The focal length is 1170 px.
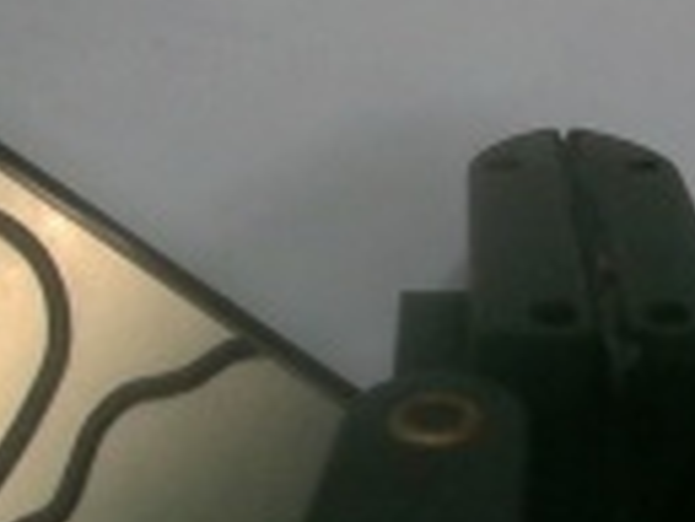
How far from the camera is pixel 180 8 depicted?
0.117 m

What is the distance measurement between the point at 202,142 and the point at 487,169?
0.028 m

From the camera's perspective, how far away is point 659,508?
0.077 meters

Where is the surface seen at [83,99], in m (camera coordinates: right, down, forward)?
(-0.025, -0.016, 0.113)

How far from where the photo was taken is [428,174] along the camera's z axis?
116mm

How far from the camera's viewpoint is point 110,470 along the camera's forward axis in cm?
8.9

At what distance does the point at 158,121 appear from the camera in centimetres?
11.3

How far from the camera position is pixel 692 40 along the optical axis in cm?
12.6

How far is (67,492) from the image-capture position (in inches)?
3.54

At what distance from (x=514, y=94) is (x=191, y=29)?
3.4 centimetres

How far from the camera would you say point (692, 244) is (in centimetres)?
8.3

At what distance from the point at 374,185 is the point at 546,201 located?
0.029m

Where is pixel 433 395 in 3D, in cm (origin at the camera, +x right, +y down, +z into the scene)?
(0.5, 0.8, 7.2)

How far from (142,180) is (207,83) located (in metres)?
0.012

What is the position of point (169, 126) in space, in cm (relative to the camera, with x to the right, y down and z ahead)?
(-1.7, -1.3, 11.3)

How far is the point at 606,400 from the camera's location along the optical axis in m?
0.075

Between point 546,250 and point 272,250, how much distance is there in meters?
0.035
